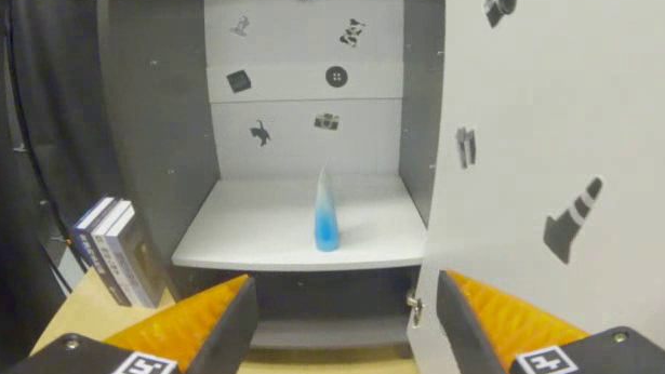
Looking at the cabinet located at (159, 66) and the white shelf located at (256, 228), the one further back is the white shelf.
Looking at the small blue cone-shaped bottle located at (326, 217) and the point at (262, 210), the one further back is the point at (262, 210).
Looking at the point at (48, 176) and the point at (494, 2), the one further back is the point at (48, 176).
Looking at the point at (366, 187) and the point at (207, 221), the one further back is the point at (366, 187).
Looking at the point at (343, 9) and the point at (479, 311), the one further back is the point at (343, 9).
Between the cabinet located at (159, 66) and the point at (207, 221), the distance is 263 mm.
